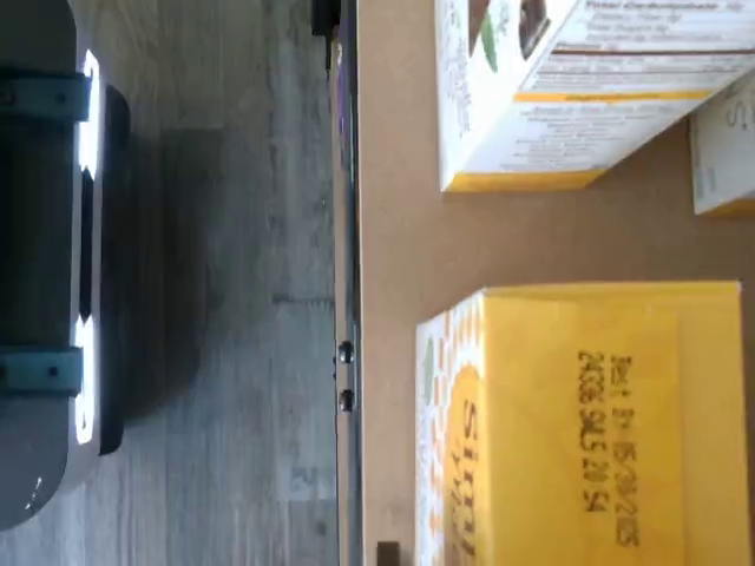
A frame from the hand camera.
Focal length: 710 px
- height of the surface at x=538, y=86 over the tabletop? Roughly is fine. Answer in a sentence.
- Measured up from the tabletop, the surface at x=538, y=86 is at 101 millimeters.
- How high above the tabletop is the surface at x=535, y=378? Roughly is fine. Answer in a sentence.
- Measured up from the tabletop, the surface at x=535, y=378 is at 110 millimeters.
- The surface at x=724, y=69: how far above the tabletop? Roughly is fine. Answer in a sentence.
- Relative to the tabletop, the height of the surface at x=724, y=69 is 110 millimeters.
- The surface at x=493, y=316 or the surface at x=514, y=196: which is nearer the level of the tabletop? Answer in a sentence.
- Of the surface at x=493, y=316 and the surface at x=514, y=196, the surface at x=514, y=196 is lower.
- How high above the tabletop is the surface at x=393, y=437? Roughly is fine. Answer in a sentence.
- Measured up from the tabletop, the surface at x=393, y=437 is at 0 millimeters.
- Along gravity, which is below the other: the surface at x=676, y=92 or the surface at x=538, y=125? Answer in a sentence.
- Of the surface at x=676, y=92 and the surface at x=538, y=125, the surface at x=538, y=125 is lower.
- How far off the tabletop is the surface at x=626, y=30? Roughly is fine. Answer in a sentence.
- The surface at x=626, y=30 is 128 millimeters above the tabletop.
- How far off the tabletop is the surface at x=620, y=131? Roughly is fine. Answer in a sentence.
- The surface at x=620, y=131 is 69 millimeters above the tabletop.
